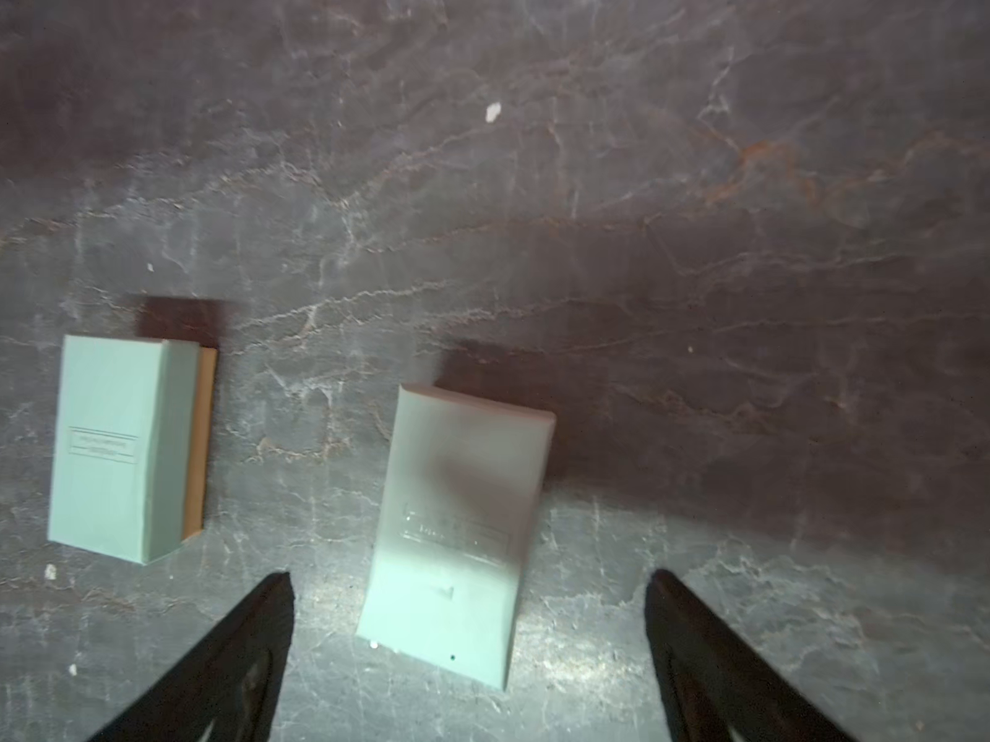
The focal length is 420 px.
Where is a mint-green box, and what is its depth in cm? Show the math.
Pixel: (125, 397)
Opposite edges: (55, 442), (189, 454)
Span in the image = √((189 − 55)² + (454 − 442)²) = 135 px
Physical span ≈ 5.2 cm
Depth = focal length × physical span / span in the image = 420 × 5.2 / 135 = 16.2 cm
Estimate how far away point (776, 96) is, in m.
0.142
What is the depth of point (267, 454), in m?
0.179
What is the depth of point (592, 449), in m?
0.151
